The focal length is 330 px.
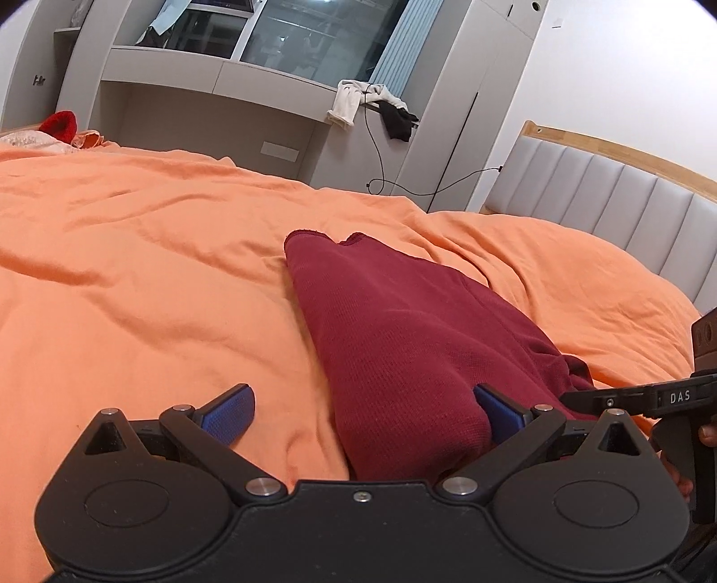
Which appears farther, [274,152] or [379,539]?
[274,152]

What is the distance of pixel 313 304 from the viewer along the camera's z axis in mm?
212

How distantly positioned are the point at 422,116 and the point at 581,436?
2013 mm

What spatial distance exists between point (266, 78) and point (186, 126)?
0.770 m

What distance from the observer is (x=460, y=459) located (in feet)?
0.358

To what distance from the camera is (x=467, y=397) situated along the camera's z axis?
0.412 feet

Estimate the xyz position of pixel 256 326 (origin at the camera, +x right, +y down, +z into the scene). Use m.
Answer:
(-0.068, 0.011, 0.203)

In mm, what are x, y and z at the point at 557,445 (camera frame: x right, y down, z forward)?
(58, 41, 82)

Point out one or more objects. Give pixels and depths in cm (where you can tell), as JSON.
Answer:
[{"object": "grey padded headboard", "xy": [626, 201], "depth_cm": 87.3}, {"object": "folded maroon sweatshirt", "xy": [403, 340], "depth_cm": 16.4}, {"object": "grey window ledge", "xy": [215, 85]}, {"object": "bare orange duvet", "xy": [134, 270], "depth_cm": 19.8}]

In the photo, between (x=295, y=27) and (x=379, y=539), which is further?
(x=295, y=27)

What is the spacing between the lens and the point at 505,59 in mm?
1581

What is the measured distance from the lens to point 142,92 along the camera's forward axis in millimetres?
1479

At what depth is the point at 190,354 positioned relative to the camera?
0.527 ft

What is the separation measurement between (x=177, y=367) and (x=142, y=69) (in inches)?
74.22

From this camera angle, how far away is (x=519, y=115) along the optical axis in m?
1.685

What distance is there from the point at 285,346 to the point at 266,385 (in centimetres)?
3.8

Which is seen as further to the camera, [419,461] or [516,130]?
[516,130]

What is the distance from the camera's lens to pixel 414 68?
184.3cm
